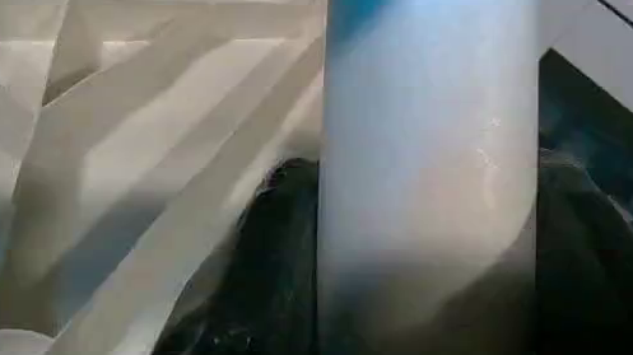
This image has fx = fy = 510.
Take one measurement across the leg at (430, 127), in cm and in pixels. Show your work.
Actual size ~ 3.7 cm
Edges: (323, 125), (536, 129)
Size in pixels = sqrt((536 - 323)**2 + (129 - 125)**2) = 213 px
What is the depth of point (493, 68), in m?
0.081
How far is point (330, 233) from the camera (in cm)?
8.4
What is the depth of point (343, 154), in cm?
8.4
